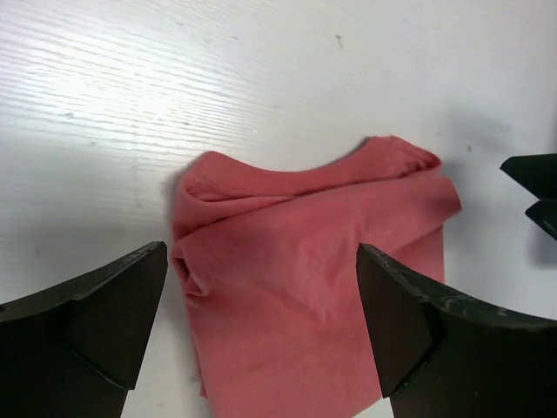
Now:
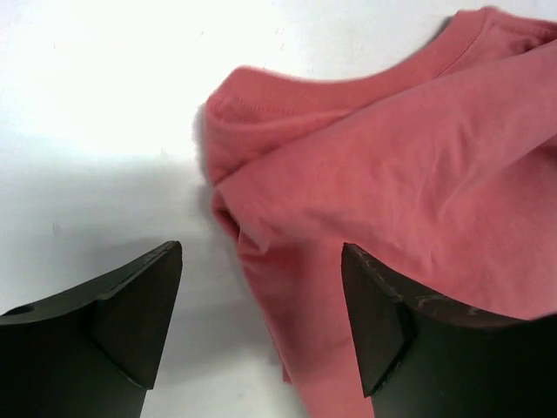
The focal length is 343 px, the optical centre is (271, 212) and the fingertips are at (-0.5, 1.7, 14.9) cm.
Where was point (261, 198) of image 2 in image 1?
[209, 254]
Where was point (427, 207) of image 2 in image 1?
[328, 276]
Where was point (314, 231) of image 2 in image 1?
[245, 283]
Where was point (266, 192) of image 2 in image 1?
[214, 251]
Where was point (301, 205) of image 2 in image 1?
[238, 263]
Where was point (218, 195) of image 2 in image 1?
[178, 248]
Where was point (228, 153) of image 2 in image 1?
[190, 218]
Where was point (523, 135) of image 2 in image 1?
[396, 237]
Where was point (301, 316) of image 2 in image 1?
[224, 346]
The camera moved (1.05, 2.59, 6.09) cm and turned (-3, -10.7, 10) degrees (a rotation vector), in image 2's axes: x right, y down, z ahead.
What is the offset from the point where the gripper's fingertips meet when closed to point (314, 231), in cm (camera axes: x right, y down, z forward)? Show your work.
Match in image 1: (245, 283)
Lens distortion: small
With the camera's turn undone = (245, 283) rotated by (3, 10.7, -10) degrees = (320, 263)
Parallax in y = 263 - 231 = 32 px
Pixels from centre = 263 - 212 = 51 px
Depth = (focal length × move down - pixels from centre × move ahead) / parallax = (343 × 2.59 - 51 × 6.09) / 32 = (888.37 - 310.59) / 32 = 577.78 / 32 = 18.1 cm
Right of the camera = (x - centre x) × depth / focal length = (314 - 271) × 18.1 / 343 = 2.3 cm
Down from the camera = (y - centre y) × depth / focal length = (231 - 212) × 18.1 / 343 = 1.0 cm
From the fingertips = (right, down, depth) - fingertips = (2.3, 1.0, 18.1) - (-0.5, 1.7, 14.9) = (2.8, -0.7, 3.2) cm
Between the fingers? no
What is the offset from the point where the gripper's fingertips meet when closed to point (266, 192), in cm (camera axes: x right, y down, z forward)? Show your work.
Match in image 1: (214, 251)
Lens distortion: small
With the camera's turn undone = (214, 251) rotated by (3, 10.7, -10) degrees = (284, 236)
Parallax in y = 236 - 192 = 44 px
Pixels from centre = 236 - 212 = 24 px
Depth = (focal length × move down - pixels from centre × move ahead) / parallax = (343 × 2.59 - 24 × 6.09) / 44 = (888.37 - 146.16) / 44 = 742.21 / 44 = 16.9 cm
Right of the camera = (x - centre x) × depth / focal length = (266 - 271) × 16.9 / 343 = -0.2 cm
Down from the camera = (y - centre y) × depth / focal length = (192 - 212) × 16.9 / 343 = -1.0 cm
From the fingertips = (right, down, depth) - fingertips = (-0.2, -1.0, 16.9) - (-0.5, 1.7, 14.9) = (0.3, -2.7, 2.0) cm
Between the fingers? no
